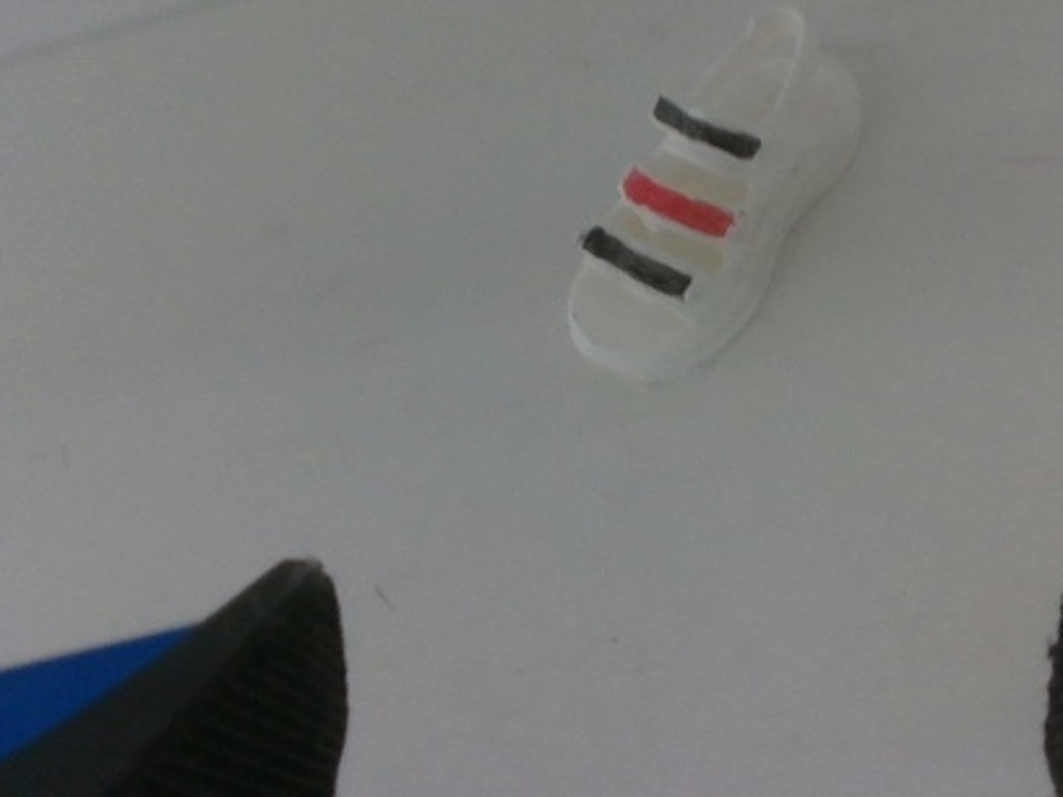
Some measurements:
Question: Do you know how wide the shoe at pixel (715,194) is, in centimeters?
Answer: approximately 5.3 centimeters

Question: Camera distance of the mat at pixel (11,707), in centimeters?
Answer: approximately 36.1 centimeters

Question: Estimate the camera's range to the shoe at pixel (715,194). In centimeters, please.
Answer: approximately 34.8 centimeters

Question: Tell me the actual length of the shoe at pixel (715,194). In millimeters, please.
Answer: approximately 126 millimeters

